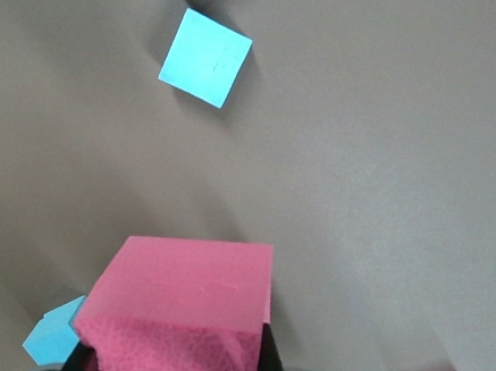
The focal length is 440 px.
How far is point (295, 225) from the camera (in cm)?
46.3
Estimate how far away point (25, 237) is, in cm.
48.7
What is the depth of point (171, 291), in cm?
14.2
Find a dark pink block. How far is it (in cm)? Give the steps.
Pixel: (173, 315)
Edges: (94, 347), (257, 356)
Size in pixels = sqrt((257 - 94)^2 + (356 - 347)^2) = 163 px
True size ≈ 5.1 cm
Distance from the camera = focal length * true size / size in pixels = 440 * 5.1 / 163 = 13.8 cm
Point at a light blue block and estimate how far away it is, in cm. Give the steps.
Pixel: (208, 52)
Edges: (188, 92), (220, 25)
Size in pixels = sqrt((220 - 188)^2 + (92 - 25)^2) = 74 px
True size ≈ 5.9 cm
Distance from the camera = focal length * true size / size in pixels = 440 * 5.9 / 74 = 35.1 cm
